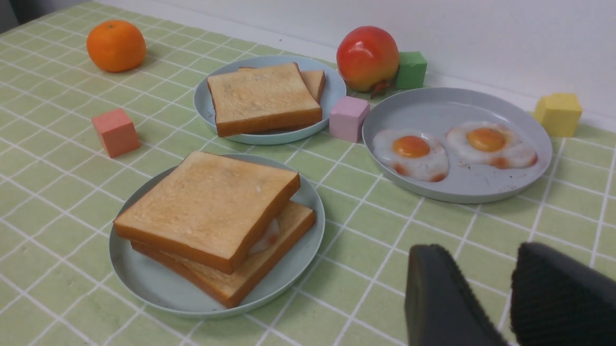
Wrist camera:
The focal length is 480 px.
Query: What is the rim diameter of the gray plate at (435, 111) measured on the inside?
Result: 18.1cm
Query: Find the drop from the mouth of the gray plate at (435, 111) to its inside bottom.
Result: 1.7cm
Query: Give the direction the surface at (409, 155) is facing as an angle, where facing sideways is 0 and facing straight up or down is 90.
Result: 82°
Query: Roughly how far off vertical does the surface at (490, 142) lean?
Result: 82°
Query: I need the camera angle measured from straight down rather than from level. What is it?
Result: 49°
